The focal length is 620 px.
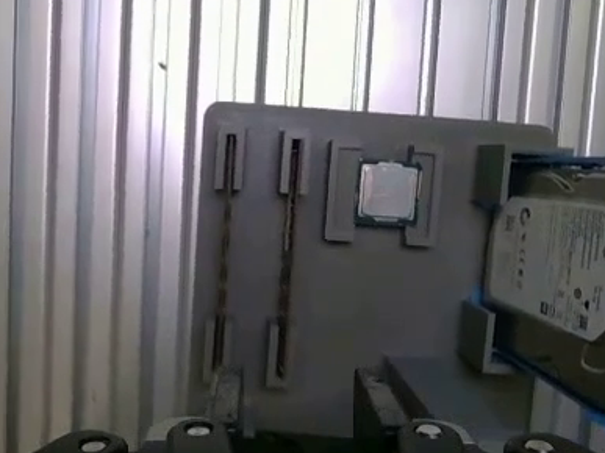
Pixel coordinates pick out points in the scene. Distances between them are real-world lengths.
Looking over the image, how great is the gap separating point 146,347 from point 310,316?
10.1 centimetres

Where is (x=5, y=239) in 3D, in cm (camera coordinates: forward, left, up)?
(35.1, 17.5, -0.8)

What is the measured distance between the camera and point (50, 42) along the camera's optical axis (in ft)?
1.132

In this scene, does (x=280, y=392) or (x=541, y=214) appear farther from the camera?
(x=280, y=392)

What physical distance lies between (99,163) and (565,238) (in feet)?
0.825

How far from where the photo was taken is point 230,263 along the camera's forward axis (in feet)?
1.181

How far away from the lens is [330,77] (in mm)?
364

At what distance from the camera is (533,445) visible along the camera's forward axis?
0.370ft

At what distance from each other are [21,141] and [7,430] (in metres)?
0.176

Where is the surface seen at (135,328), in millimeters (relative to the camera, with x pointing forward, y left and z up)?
(365, 101, -62)

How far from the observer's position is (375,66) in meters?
0.367

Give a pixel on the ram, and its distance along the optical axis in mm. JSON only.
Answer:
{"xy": [285, 246], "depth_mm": 360}

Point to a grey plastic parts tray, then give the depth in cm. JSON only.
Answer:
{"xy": [371, 299], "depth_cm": 37.2}

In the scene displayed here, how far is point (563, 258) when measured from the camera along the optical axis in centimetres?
29.7

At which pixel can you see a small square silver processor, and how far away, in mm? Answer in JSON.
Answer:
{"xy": [386, 192], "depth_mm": 356}

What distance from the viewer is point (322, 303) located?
36.9 centimetres

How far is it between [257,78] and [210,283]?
123 millimetres

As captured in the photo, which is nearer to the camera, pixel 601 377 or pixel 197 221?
pixel 601 377

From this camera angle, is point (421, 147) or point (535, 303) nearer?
point (535, 303)

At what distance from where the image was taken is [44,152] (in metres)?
0.350
